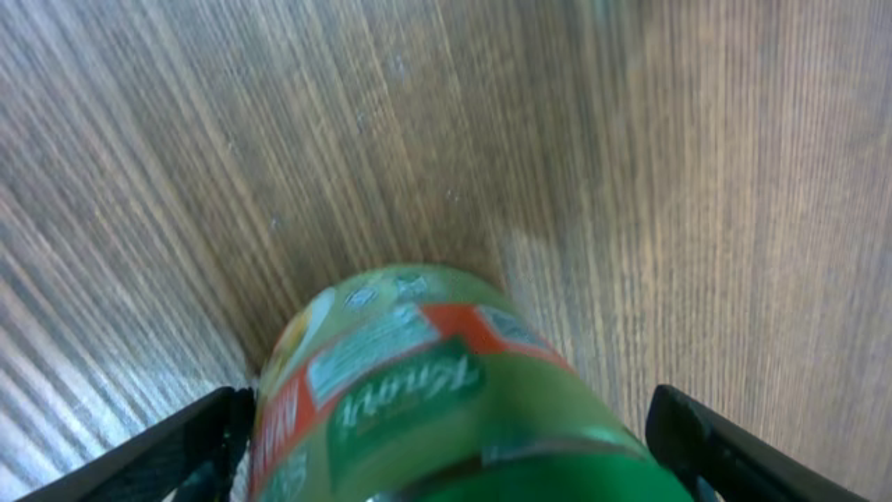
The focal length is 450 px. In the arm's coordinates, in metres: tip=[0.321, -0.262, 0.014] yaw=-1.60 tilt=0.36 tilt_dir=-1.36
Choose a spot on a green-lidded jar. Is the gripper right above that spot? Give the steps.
Green-lidded jar: at (425, 405)
Spot straight below the gripper: (408, 344)
Offset right in the image: about -0.011 m (measured in the arm's xy plane; from this camera angle, the point appears right of the landing spot)
Offset up in the image: about 0.023 m (measured in the arm's xy plane; from this camera angle, the point appears below the landing spot)
Image right, in the arm's axes = (cos(yaw), sin(yaw)) = (cos(-1.60), sin(-1.60)) = (-0.029, -1.000)
Image up, in the arm's axes = (-sin(yaw), cos(yaw)) = (1.000, -0.029)
Move = offset right * image right + offset up * image up = -0.011 * (-0.029, -1.000) + 0.023 * (1.000, -0.029) = (0.023, 0.010) m
New position = tip + move = (0.321, -0.262) + (0.023, 0.010) = (0.344, -0.252) m
Distance to move = sqrt(0.023^2 + 0.010^2) = 0.025 m
Lined up (within 0.02 m)? 0.025 >= 0.02, so no
